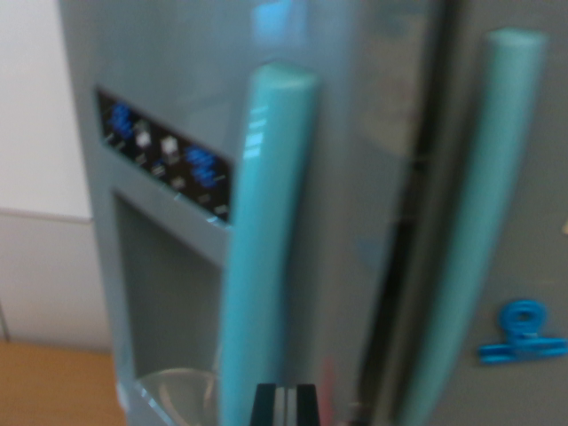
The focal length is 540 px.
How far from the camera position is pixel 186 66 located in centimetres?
20.3

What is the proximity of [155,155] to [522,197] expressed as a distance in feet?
0.568

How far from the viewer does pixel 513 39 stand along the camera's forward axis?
0.723 ft

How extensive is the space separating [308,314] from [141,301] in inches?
5.83

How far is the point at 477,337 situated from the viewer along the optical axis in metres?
0.308

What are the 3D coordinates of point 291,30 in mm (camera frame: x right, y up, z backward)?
(1, 57, -164)

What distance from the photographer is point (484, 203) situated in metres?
0.241

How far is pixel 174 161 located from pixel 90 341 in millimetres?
476

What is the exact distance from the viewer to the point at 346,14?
151 mm

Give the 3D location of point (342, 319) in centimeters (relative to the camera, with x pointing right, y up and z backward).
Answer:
(2.2, -4.0, -21.7)

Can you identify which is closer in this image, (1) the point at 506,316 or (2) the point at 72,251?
(1) the point at 506,316

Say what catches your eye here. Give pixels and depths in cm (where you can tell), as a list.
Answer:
- blue clip magnet (524, 333): 29.8 cm
- clear cup (177, 395)
- white wall (35, 133): 50.0 cm
- teal handle (262, 248): 18.2 cm
- black control panel (164, 153): 23.1 cm

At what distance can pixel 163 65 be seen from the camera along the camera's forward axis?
0.212 meters

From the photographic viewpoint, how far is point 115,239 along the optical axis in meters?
0.291

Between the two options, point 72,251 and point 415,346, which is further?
point 72,251

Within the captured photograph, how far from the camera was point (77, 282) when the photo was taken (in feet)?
1.934

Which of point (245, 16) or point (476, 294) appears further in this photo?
point (476, 294)
